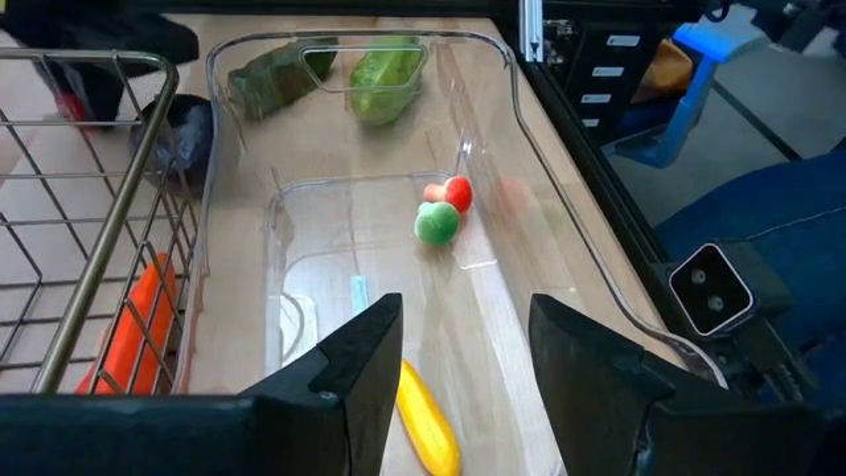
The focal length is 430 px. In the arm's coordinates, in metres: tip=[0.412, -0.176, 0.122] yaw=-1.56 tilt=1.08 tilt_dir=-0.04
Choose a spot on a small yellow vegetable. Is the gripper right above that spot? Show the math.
Small yellow vegetable: at (424, 421)
Where the gripper would land: (425, 455)
Offset right in the picture ≈ -0.001 m
Offset up in the picture ≈ 0.015 m
Picture right, in the arm's axes = (cos(yaw), sin(yaw)) = (cos(-1.56), sin(-1.56)) = (0.011, -1.000)
Picture up, in the arm's axes = (-sin(yaw), cos(yaw)) = (1.000, 0.011)
Move = offset right × picture right + offset up × picture up = -0.001 × (0.011, -1.000) + 0.015 × (1.000, 0.011) = (0.015, 0.001) m
Goal = tip + move = (0.412, -0.176) + (0.015, 0.001) = (0.427, -0.175) m
Length of the move = √(0.015² + 0.001²) = 0.015 m
Lined up (within 0.02 m)? 0.015 < 0.02, so yes
